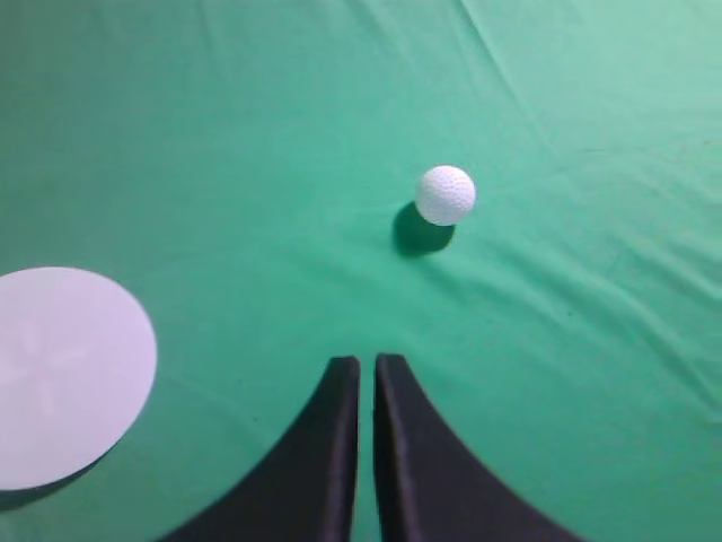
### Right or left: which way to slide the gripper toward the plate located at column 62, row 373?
left

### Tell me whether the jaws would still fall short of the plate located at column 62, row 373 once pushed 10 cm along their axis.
Yes

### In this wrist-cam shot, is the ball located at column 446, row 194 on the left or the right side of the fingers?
right

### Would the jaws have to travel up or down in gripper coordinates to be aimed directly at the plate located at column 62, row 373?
Down

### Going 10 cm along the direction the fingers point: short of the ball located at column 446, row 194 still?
Yes

